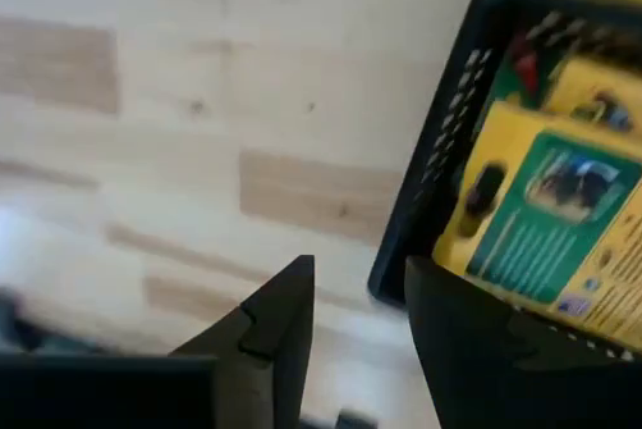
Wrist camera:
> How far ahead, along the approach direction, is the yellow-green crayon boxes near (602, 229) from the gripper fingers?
1.2 inches
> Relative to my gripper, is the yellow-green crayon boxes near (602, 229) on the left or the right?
right
